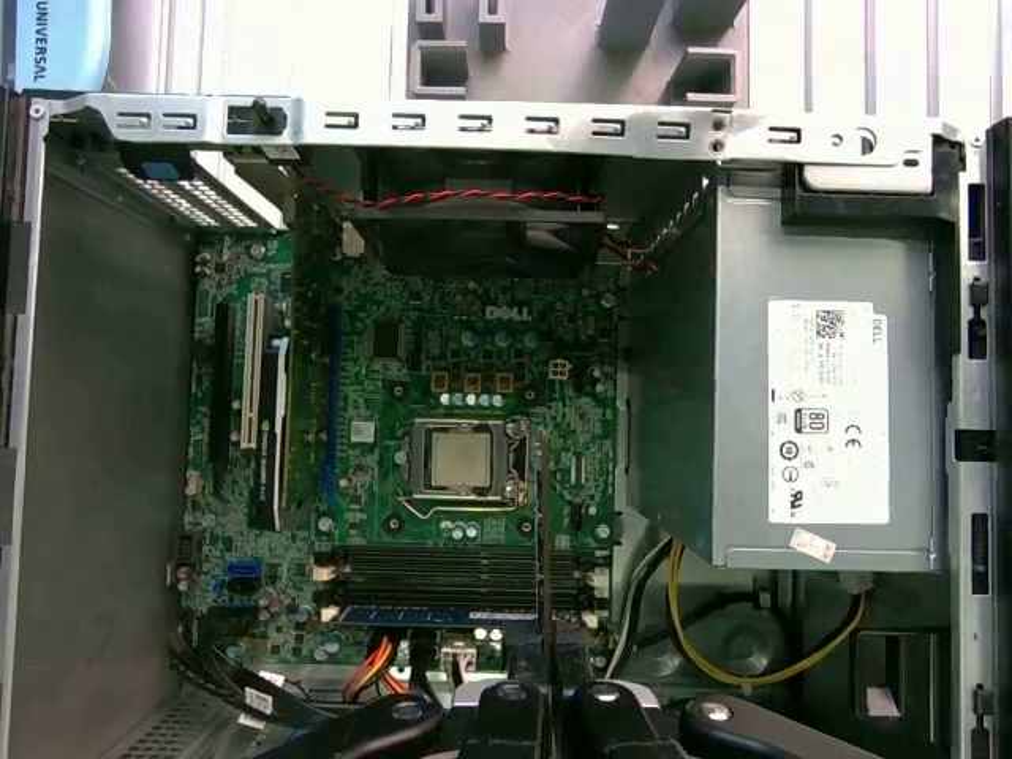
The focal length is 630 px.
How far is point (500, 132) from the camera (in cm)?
20.6
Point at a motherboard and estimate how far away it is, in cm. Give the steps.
Pixel: (385, 418)
Endpoints: (191, 426), (616, 457)
Apparent span = sqrt((616 - 191)^2 + (457 - 426)^2) = 426 px
Actual span: about 24.3 cm
Depth = focal length * actual span / apparent span = 630 * 24.3 / 426 = 35.9 cm
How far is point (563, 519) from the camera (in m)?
0.355
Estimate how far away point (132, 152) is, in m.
0.223
